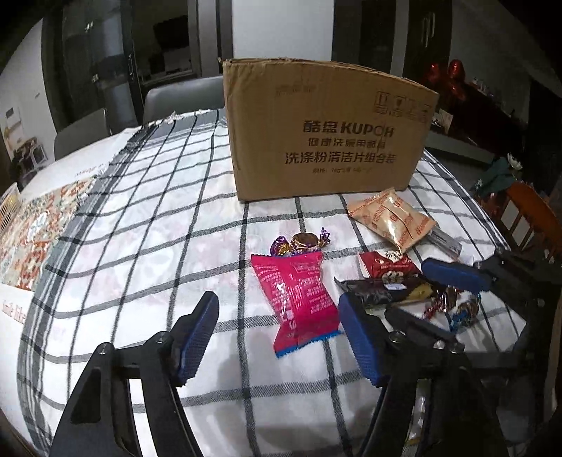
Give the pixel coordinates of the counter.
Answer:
[148, 225]

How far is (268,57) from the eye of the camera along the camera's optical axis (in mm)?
936

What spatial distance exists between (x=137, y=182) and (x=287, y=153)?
0.818 feet

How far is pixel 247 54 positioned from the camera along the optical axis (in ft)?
2.977

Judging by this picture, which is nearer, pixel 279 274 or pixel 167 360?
pixel 167 360

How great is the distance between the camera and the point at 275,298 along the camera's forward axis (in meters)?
0.139

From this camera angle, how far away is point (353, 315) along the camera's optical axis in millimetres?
94

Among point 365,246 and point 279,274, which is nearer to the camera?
point 279,274

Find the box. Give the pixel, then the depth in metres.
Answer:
[327,134], 0.186 metres

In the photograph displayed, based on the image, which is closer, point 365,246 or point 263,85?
point 263,85

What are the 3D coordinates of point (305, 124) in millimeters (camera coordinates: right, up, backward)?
(25, 104, -175)

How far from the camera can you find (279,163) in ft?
0.672

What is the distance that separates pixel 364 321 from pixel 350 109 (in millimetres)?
179

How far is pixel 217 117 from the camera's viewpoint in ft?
1.554

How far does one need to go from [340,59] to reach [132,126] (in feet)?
10.283

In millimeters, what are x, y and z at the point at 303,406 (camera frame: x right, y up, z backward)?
(16, -110, -110)

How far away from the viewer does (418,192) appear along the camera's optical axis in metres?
0.266

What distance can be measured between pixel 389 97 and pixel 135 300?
0.999 ft

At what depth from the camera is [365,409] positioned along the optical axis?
0.346 feet
